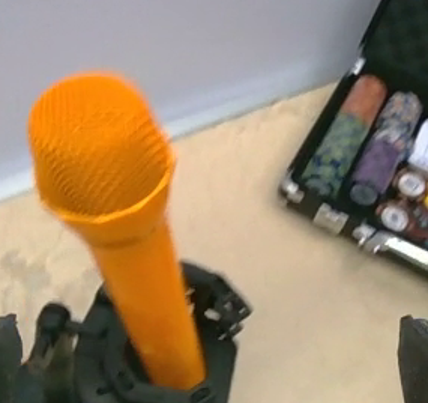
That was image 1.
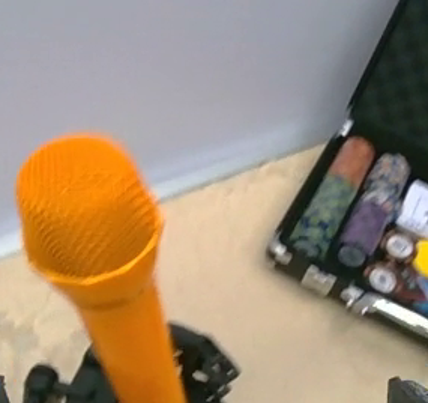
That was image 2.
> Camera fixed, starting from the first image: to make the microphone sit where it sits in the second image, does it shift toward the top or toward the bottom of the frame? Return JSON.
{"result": "toward the bottom"}
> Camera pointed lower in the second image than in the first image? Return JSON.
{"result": "no"}
